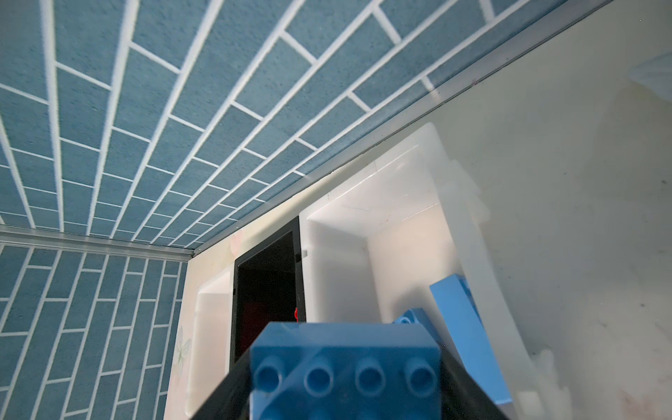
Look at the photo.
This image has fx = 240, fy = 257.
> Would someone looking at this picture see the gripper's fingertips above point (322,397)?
Yes.
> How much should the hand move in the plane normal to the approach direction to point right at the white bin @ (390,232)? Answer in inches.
It's 1.9 in to the right and 0.9 in down.
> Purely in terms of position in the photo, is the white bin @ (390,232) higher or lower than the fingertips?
The white bin @ (390,232) is higher in the photo.
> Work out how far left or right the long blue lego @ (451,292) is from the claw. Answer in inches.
2.7 in to the right, approximately.
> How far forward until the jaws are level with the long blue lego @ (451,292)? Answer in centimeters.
That'd be 5.1 cm.
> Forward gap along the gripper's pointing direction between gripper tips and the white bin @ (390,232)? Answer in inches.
5.2 in.
